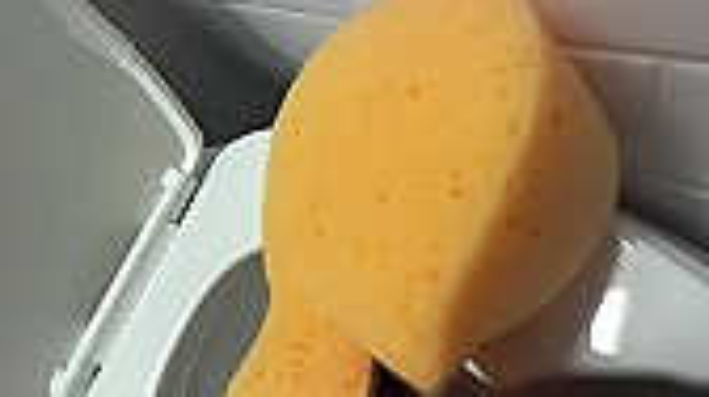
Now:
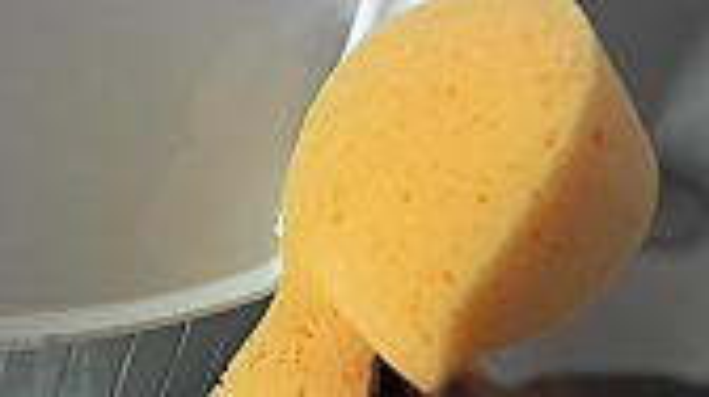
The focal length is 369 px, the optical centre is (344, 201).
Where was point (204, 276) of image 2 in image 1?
out of view
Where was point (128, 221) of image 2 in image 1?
out of view
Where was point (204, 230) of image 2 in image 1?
out of view
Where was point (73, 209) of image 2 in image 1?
out of view
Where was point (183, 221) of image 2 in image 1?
out of view
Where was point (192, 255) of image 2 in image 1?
out of view
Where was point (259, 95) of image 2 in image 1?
[53, 277]
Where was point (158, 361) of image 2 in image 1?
out of view
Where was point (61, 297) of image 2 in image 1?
out of view
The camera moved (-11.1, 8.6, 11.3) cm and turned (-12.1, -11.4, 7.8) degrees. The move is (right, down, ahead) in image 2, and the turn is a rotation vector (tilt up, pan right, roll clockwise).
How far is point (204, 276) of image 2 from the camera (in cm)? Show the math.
Same point in image 1: out of view, so can't triangulate
Estimated depth ≈ 24.4 cm
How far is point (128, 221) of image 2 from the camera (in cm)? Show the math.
Same point in image 1: out of view, so can't triangulate
Estimated depth ≈ 21.8 cm
